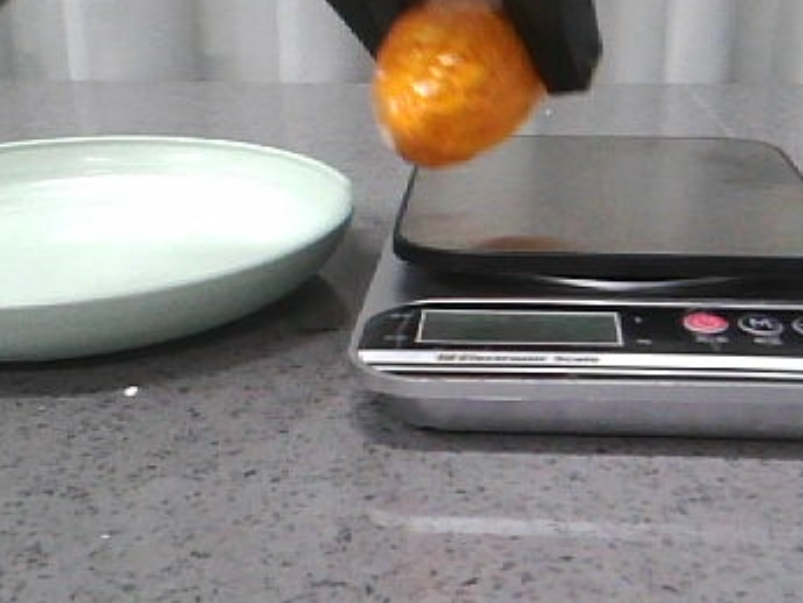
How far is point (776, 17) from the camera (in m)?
0.80
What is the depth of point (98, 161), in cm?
47.9
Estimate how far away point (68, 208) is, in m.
0.47
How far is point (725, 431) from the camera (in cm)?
28.6
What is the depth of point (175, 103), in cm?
79.2
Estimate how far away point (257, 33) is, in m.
0.81
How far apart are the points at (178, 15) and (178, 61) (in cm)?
3.1
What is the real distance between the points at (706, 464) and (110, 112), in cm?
60.9
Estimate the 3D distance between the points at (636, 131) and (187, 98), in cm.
32.1
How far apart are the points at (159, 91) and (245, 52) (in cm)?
7.7
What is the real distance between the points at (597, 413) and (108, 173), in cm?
28.2
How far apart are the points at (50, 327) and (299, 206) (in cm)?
16.0
